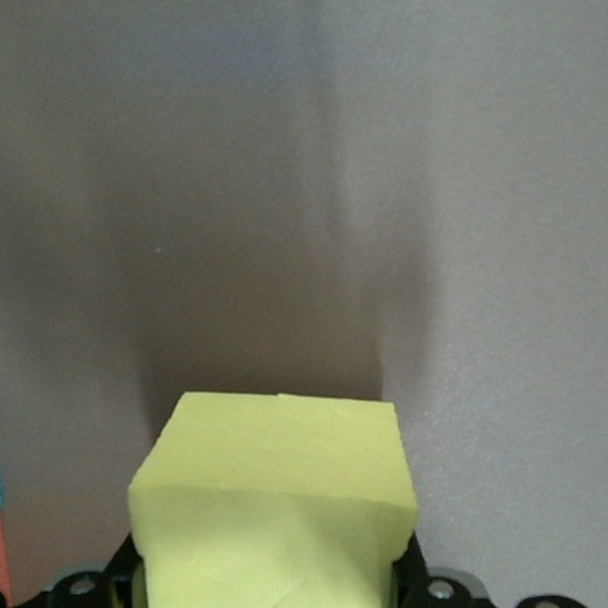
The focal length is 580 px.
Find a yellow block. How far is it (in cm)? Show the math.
Position in the image: (274, 501)
Endpoints: (135, 540), (407, 540)
Span in the image = 407 − 135 = 272 px
True span ≈ 5.9 cm
Distance from the camera = focal length × true span ÷ span in the image = 580 × 5.9 ÷ 272 = 12.6 cm
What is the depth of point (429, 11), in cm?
16.0
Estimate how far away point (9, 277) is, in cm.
18.4
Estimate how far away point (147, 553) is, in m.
0.13
